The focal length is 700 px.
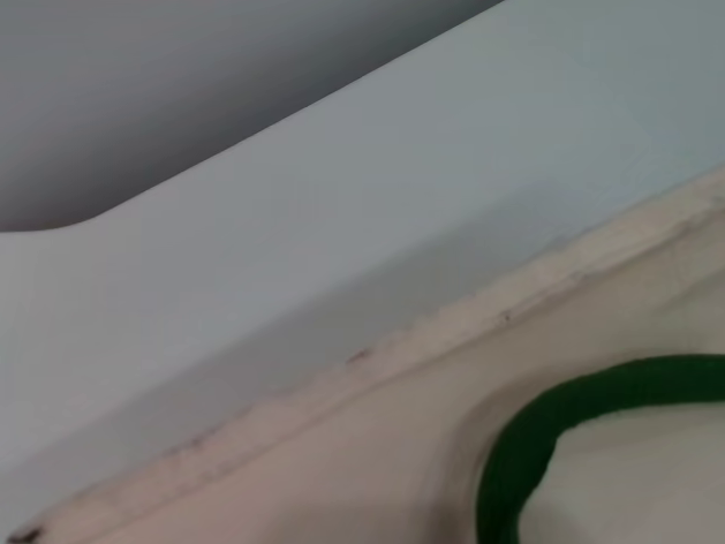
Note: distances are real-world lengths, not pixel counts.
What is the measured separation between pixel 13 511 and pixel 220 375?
78 millimetres

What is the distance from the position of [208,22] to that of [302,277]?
10.9 cm

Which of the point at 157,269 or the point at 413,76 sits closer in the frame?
the point at 157,269

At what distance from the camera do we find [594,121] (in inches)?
13.03

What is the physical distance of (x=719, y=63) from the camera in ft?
1.170

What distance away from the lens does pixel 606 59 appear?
353 millimetres

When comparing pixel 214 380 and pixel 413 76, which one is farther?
pixel 413 76

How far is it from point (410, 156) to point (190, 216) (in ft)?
0.326

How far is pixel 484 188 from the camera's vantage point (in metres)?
0.307

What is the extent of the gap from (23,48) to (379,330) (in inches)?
6.25

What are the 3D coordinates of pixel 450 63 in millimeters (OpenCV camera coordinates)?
(42, -101, 343)

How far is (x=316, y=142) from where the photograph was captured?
1.026ft

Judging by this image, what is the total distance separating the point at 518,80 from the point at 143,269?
19.6 centimetres

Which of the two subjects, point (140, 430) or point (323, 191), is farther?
point (323, 191)

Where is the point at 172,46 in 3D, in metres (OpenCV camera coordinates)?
(-0.076, -0.090, 0.281)

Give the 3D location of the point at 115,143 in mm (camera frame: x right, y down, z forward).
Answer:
(-105, -55, 301)

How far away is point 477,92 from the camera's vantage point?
1.098 feet

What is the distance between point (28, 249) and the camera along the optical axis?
0.902ft

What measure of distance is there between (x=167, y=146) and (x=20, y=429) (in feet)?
0.466

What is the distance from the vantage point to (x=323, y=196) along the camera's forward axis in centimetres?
29.8

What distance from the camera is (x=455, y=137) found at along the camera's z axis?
0.320m
